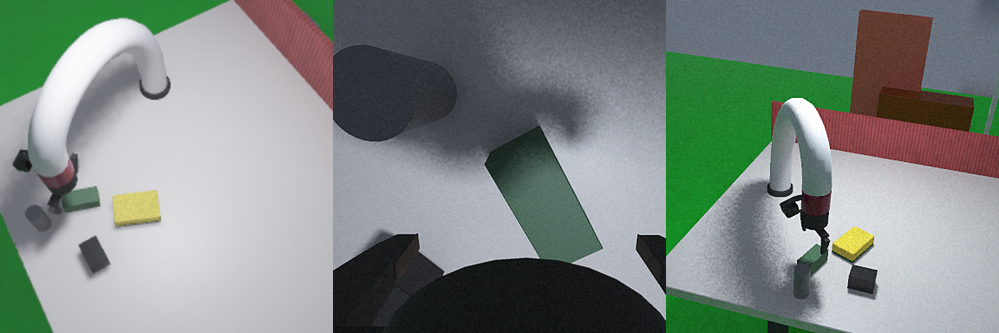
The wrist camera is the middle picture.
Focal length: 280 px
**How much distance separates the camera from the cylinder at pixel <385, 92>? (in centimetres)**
12.5 centimeters

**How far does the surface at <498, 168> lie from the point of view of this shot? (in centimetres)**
17.7 centimeters

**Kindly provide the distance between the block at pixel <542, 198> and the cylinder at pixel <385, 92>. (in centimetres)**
10.8 centimeters

